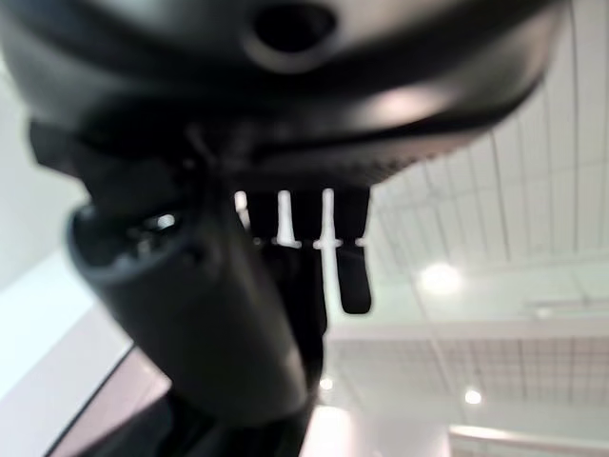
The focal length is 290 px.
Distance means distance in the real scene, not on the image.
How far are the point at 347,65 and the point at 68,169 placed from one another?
56 millimetres

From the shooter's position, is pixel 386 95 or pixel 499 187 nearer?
pixel 386 95

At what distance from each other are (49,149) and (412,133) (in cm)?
7.2

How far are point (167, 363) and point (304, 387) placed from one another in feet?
0.13

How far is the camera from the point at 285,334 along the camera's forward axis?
0.248 feet

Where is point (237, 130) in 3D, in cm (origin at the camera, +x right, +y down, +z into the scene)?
(-1.3, -2.0, 5.4)

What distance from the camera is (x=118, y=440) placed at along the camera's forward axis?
0.07 m

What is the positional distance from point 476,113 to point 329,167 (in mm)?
33

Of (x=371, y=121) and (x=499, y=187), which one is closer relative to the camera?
(x=371, y=121)

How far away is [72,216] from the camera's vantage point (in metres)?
0.06

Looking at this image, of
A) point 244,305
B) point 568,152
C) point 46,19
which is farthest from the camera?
point 568,152

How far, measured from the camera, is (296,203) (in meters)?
0.12

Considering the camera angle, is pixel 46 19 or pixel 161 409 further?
pixel 161 409

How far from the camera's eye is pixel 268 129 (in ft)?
0.18

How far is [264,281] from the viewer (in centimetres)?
6.9

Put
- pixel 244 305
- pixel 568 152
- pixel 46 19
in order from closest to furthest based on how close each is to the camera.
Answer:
pixel 46 19 → pixel 244 305 → pixel 568 152

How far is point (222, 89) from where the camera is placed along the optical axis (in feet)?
0.16

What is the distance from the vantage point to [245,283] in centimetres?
6.3

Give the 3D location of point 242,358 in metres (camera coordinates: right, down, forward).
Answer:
(-0.015, 0.028, 0.068)

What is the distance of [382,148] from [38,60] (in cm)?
6.3

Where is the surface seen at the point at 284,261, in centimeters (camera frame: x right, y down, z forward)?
(-0.7, 0.8, 9.9)

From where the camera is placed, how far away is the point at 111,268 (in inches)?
2.17
